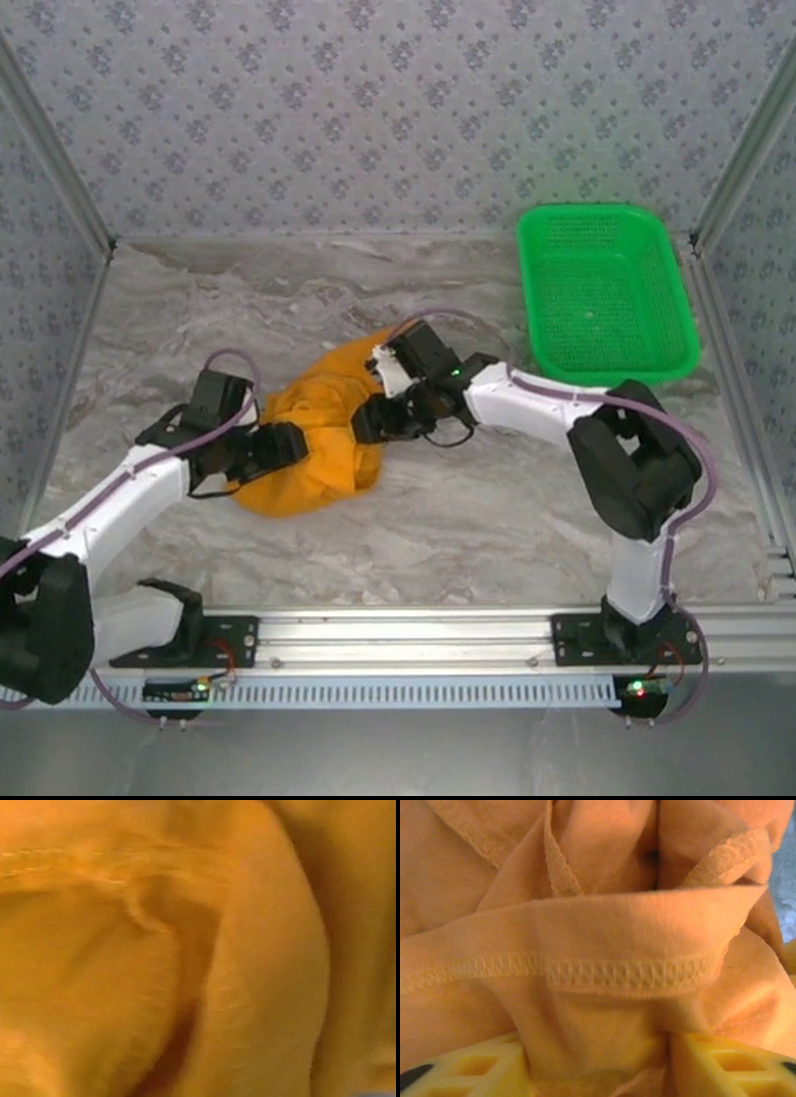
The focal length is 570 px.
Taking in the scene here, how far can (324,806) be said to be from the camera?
0.299ft

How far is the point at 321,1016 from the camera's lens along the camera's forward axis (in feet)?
0.321

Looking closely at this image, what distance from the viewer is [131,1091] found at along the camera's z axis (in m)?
0.089

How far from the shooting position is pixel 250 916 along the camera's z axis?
86 millimetres

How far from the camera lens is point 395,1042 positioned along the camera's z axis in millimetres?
114

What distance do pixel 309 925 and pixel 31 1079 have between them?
0.160ft

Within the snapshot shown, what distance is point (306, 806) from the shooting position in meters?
0.092

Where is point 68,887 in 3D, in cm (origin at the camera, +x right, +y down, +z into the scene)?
(-2.2, -1.0, 9.5)

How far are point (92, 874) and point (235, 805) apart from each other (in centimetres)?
2.6

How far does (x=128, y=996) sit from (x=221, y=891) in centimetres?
2.2

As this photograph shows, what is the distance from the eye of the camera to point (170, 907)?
0.092m

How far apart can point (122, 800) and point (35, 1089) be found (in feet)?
0.151

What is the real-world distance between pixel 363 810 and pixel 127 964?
4.4 cm

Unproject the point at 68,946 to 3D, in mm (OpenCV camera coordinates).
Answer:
(-21, 0, 92)

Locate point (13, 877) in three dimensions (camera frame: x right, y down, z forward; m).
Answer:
(-0.031, -0.012, 0.093)

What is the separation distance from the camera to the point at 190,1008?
91 mm

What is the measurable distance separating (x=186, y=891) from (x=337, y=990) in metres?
0.033

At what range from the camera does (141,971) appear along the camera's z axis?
0.090 m
